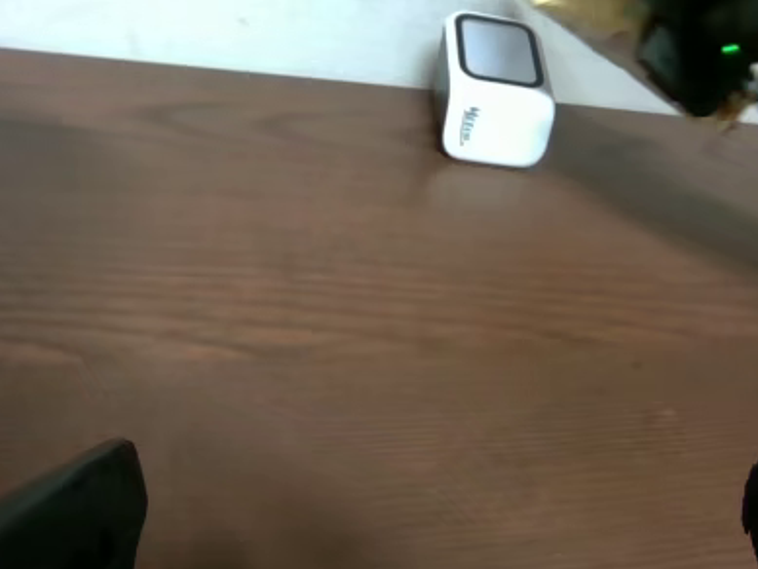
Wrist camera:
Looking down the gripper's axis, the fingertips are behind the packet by thirty-six centimetres.
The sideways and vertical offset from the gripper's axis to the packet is nine centimetres to the right and three centimetres up.
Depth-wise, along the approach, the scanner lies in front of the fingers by forty-two centimetres.
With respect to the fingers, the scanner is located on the right.
